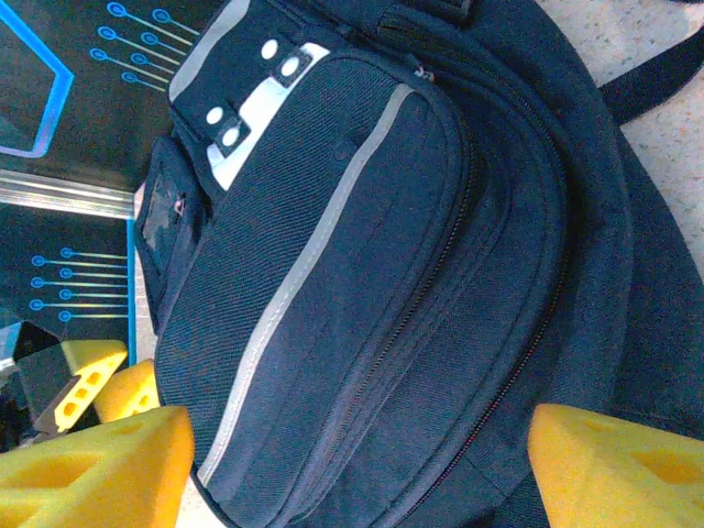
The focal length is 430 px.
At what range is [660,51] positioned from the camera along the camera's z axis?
0.194m

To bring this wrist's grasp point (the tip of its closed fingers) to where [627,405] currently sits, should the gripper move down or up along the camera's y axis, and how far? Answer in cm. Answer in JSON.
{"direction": "down", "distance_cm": 2.7}

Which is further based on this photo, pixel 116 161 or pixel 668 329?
pixel 116 161

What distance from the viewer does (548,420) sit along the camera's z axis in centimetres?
8.5

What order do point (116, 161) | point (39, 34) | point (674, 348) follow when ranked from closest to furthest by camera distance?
point (674, 348) → point (39, 34) → point (116, 161)

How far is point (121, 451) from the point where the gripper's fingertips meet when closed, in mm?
46

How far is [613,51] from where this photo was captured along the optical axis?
20.8 cm

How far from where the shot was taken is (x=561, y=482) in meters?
0.080

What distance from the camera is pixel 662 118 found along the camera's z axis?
19.1 centimetres

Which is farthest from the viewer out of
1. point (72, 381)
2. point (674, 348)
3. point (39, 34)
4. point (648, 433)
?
point (39, 34)

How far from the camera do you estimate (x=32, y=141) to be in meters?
0.623

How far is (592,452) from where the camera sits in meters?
0.070

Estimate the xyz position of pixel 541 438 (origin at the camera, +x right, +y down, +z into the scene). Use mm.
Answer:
(39, 35, 88)

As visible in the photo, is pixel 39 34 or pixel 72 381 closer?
pixel 72 381

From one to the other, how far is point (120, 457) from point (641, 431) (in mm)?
88

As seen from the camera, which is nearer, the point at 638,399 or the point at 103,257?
the point at 638,399

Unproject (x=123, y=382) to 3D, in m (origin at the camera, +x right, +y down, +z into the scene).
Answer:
(-0.179, 0.089, 0.333)

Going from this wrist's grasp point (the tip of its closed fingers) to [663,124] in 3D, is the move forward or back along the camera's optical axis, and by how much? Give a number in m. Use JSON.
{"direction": "forward", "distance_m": 0.098}

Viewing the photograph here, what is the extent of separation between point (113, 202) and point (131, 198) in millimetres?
31

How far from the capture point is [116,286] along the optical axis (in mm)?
764

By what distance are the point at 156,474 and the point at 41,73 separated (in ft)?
2.012

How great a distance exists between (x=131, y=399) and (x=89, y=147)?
19.62 inches

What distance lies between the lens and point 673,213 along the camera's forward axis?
7.31 inches

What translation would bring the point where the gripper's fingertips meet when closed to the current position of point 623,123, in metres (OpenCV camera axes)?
(0.127, -0.103, 0.109)

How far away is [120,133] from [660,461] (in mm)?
734

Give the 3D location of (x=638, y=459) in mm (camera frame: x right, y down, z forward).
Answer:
(45, 30, 68)

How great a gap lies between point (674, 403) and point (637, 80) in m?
0.145
